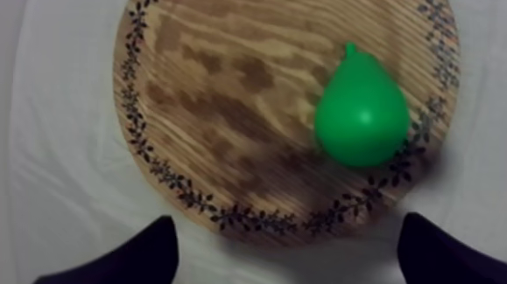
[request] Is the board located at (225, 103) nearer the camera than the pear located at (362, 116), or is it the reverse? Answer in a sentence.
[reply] In the comparison between the board located at (225, 103) and the pear located at (362, 116), the closer to the camera is the pear.
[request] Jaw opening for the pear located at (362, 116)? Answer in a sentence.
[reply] The pear located at (362, 116) has a width of 3 inches.
